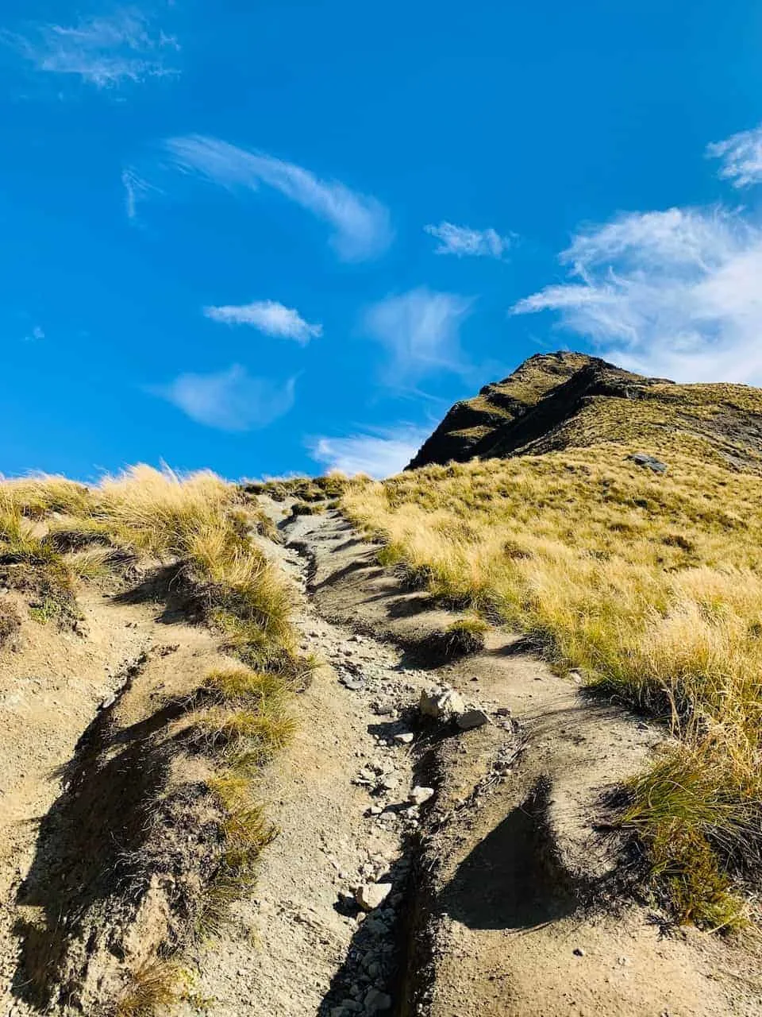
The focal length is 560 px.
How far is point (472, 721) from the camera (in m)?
5.469
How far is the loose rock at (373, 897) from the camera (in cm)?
365.4
